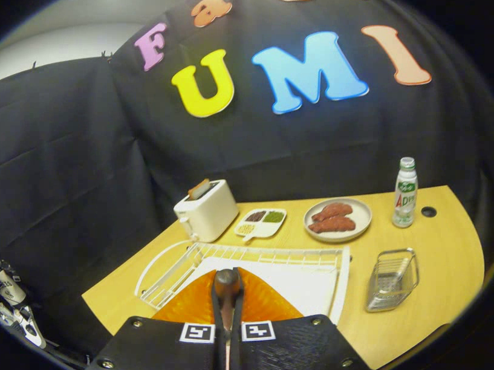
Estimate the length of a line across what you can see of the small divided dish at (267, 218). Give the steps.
Actual size ~ 17.0 cm
Edge pixels: (235, 228), (284, 218)
Size in pixels = sqrt((284 - 235)**2 + (228 - 218)**2) = 50 px
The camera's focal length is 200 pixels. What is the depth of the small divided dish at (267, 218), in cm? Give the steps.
Depth = focal length * actual size / size in pixels = 200 * 17.0 / 50 = 68.0 cm
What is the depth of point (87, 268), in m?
0.805
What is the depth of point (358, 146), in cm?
54.0
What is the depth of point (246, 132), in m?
0.739
